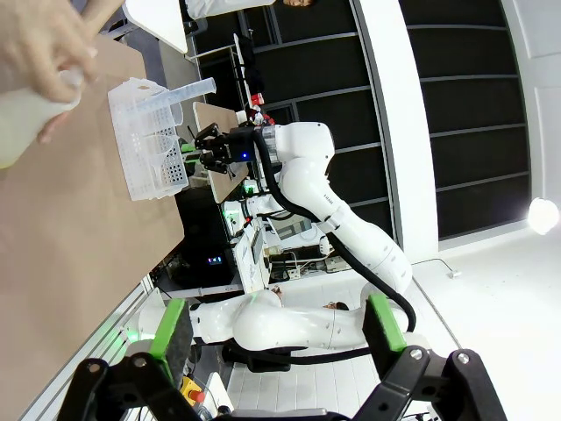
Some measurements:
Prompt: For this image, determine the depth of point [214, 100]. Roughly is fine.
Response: about 4.6m

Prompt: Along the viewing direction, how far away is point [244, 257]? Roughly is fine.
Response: about 2.0m

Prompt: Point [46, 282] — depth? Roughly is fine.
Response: about 0.4m

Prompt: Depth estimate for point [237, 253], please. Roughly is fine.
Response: about 1.9m

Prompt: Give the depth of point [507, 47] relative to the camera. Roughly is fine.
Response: about 3.7m

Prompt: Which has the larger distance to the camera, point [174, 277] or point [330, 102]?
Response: point [330, 102]

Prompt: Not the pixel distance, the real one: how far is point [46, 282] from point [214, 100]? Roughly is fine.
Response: about 4.7m

